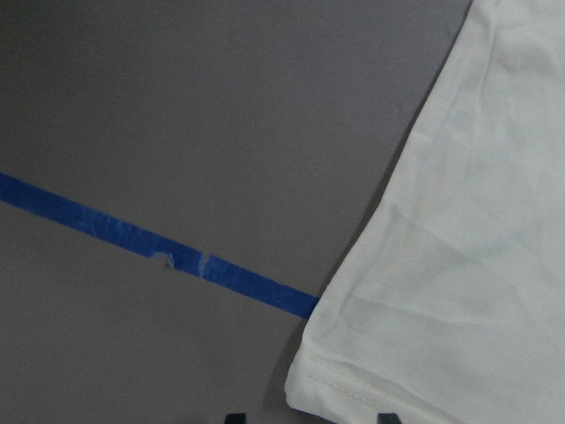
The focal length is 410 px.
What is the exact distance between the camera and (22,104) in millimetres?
161

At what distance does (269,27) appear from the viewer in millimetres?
171

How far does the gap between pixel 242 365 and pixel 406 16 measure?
0.164m

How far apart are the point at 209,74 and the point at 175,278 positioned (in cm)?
8.5

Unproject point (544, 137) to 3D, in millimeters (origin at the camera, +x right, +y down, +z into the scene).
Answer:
(117, -35, 184)

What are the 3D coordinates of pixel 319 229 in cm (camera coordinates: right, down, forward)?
(1.5, 0.6, 17.4)

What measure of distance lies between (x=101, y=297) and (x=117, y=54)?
97mm

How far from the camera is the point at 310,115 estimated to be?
0.173 meters

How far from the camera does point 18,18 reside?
16.0 cm

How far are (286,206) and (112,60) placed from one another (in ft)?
0.299

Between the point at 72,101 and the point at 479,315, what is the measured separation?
19.4 cm

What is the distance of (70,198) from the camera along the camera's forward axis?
0.163 metres

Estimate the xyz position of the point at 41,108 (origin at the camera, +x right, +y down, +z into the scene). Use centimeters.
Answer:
(-9.5, -4.2, 16.2)

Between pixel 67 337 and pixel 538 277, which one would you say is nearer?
pixel 67 337

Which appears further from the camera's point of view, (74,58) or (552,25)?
(552,25)

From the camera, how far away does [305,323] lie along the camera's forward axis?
0.571 feet

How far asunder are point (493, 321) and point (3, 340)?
8.07 inches

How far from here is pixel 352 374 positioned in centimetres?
17.5

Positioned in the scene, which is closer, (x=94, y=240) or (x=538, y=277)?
(x=94, y=240)

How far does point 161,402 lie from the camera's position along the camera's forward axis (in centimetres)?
16.8

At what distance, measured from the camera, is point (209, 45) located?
0.552 ft
